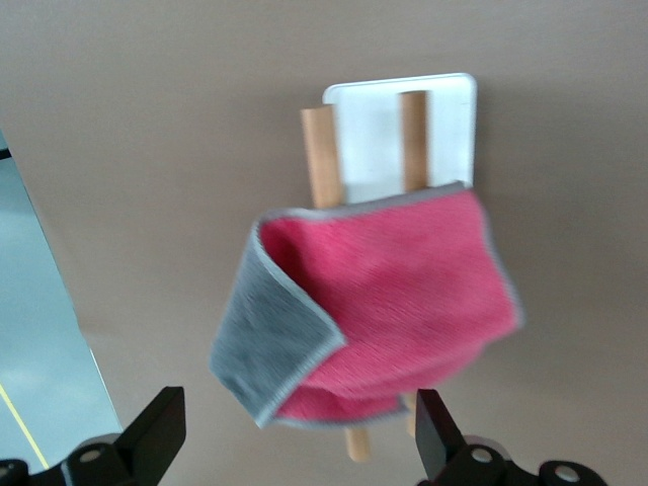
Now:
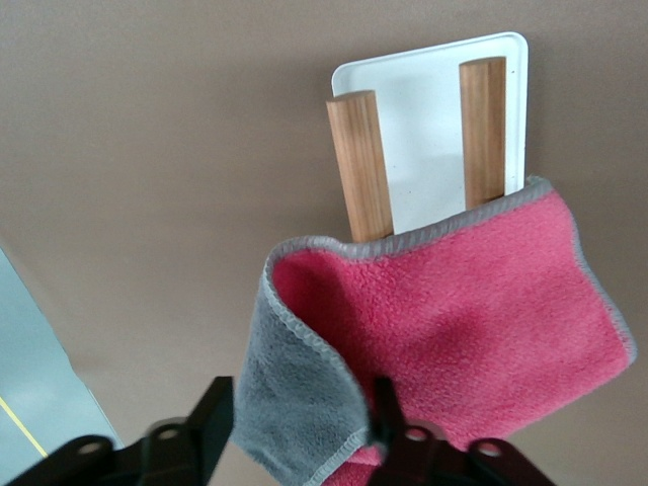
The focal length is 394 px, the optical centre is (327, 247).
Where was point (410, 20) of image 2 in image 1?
[388, 56]
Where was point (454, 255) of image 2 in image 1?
[386, 225]
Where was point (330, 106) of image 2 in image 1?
[305, 112]
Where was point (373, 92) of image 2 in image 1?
[334, 106]
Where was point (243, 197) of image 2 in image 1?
[246, 185]
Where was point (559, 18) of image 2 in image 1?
[499, 67]
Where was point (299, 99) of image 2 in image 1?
[298, 109]
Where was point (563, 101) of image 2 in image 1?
[503, 130]
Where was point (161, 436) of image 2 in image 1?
on the gripper
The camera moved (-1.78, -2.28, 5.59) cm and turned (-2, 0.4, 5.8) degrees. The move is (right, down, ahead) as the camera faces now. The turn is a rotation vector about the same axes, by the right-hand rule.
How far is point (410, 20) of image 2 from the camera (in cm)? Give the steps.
Match in image 1: (388, 56)
Lens distortion: small
Corrected for the turn = (388, 56) rotated by (2, -0.4, -5.8) degrees = (366, 34)
Disparity in x = 366 − 410 = -44 px
Pixels from centre = 366 − 327 = 39 px
Depth = (focal length × move right − pixels from centre × move ahead) / disparity = (394 × (-1.78) − 39 × 5.59) / (-44) = (-701.32 − 218.01) / (-44) = -919.33 / (-44) = 20.9 cm
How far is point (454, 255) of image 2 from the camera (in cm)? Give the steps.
Match in image 1: (386, 225)
Lens distortion: small
Corrected for the turn = (386, 225) rotated by (2, -0.4, -5.8) degrees = (380, 205)
Disparity in x = 380 − 454 = -74 px
Pixels from centre = 380 − 327 = 53 px
Depth = (focal length × move right − pixels from centre × move ahead) / disparity = (394 × (-1.78) − 53 × 5.59) / (-74) = (-701.32 − 296.27) / (-74) = -997.59 / (-74) = 13.5 cm
